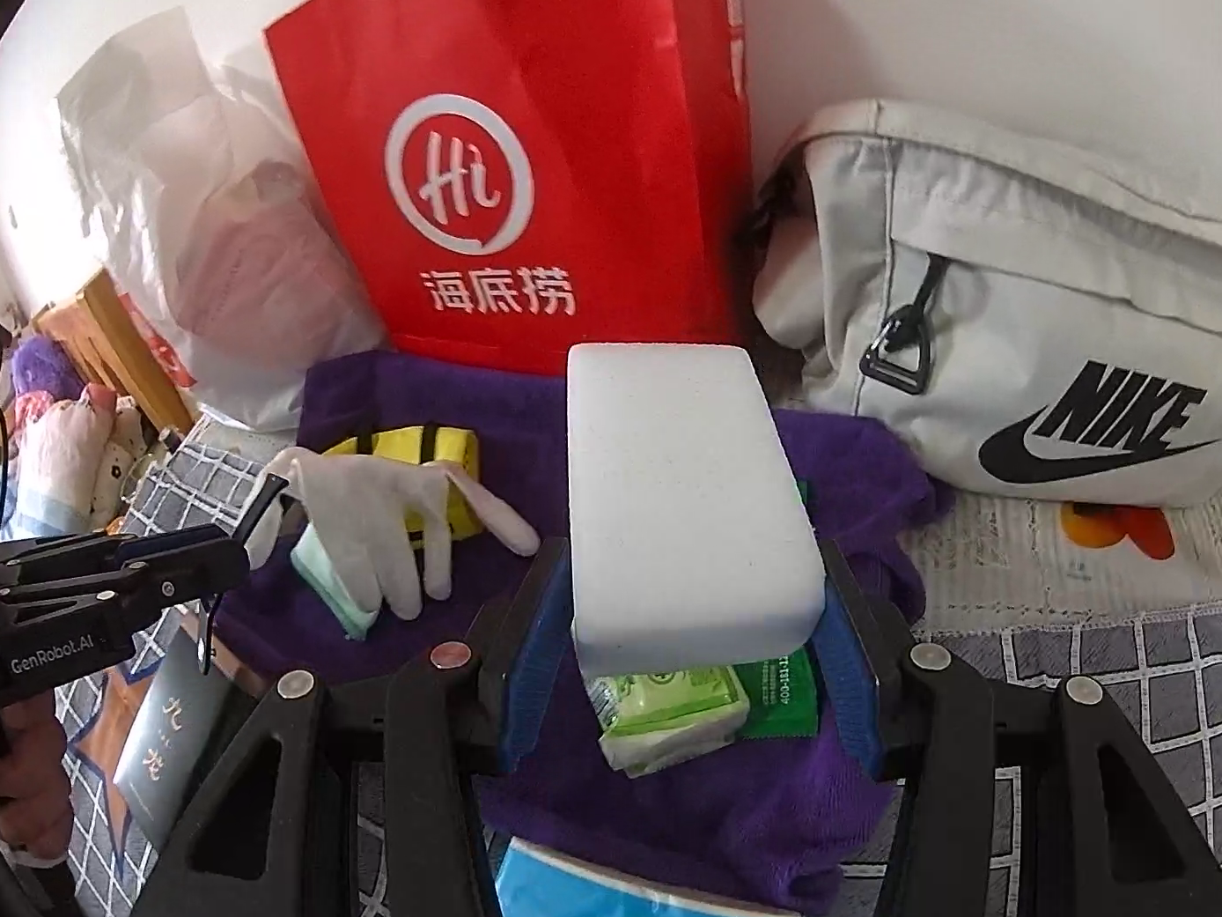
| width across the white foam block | 1.8 inches |
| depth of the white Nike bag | 7.3 inches |
